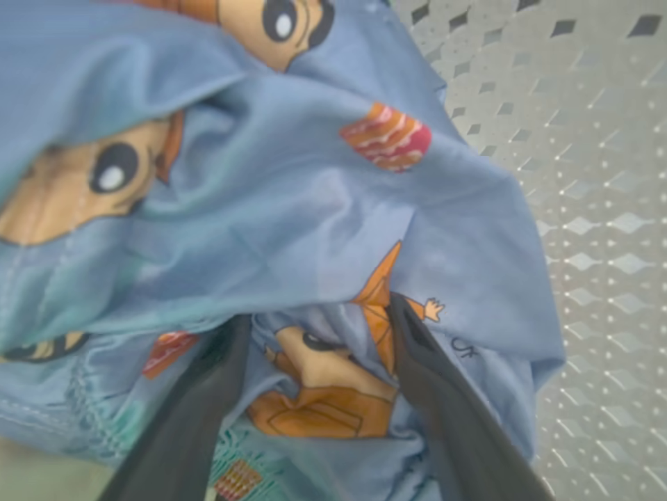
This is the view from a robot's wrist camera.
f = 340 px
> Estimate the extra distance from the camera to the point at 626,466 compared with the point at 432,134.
~3.4 cm
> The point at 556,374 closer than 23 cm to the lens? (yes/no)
yes
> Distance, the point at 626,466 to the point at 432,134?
~11.8 cm
